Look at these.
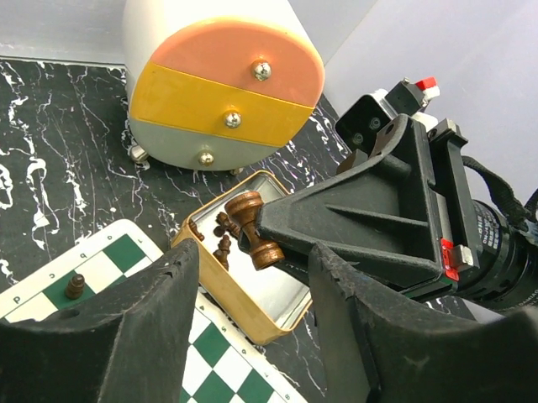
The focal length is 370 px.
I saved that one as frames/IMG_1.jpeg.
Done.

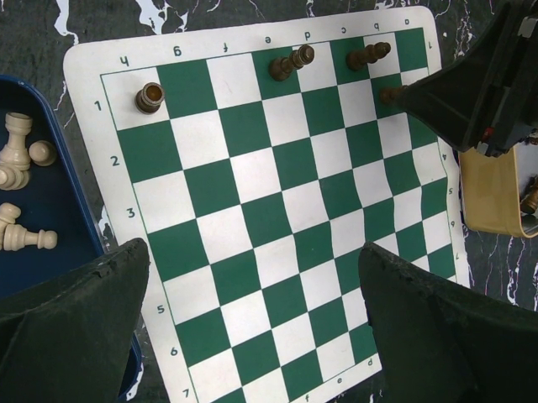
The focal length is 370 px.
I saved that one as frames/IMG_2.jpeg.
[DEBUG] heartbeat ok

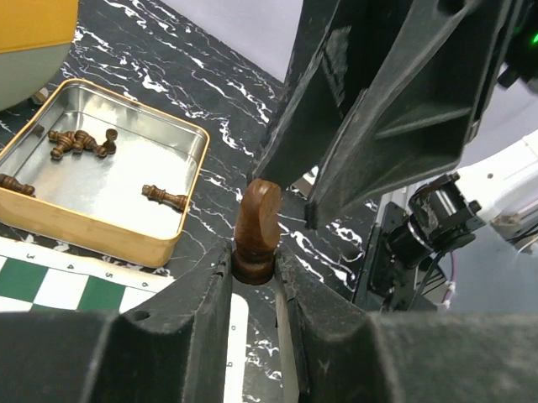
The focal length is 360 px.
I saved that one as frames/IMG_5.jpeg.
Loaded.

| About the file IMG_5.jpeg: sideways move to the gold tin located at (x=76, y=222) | 167 mm left. |
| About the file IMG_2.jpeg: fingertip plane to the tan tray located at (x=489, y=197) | 155 mm. |
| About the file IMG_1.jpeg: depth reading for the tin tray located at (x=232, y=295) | 428 mm. |
